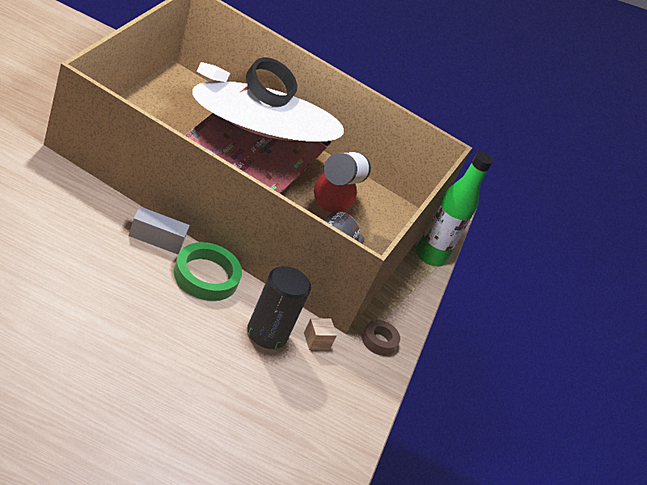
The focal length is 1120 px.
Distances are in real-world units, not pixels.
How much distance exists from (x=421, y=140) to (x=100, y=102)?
1.912 feet

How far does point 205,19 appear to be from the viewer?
2098 mm

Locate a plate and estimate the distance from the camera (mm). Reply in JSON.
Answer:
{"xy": [266, 116], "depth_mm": 1936}

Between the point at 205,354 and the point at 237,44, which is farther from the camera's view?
the point at 237,44

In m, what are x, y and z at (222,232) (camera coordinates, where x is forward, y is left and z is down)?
(1.805, 0.162, -0.016)

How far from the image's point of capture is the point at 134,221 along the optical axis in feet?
5.820

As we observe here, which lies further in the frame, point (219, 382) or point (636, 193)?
point (636, 193)

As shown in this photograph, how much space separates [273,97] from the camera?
1.968m

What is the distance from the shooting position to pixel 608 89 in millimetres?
4638

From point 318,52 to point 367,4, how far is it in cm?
50.2

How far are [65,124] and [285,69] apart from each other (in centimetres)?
41.6

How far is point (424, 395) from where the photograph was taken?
9.933 feet

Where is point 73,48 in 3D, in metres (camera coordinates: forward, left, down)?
(2.107, 0.469, -0.365)

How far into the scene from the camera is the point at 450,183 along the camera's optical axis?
2007mm

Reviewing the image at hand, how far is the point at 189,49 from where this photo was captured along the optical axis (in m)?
2.150

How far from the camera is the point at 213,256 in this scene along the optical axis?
1810mm

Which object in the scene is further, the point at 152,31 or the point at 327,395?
the point at 152,31

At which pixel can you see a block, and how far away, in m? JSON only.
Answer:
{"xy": [319, 334], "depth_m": 1.728}

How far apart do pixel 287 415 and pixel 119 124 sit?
53.9 centimetres
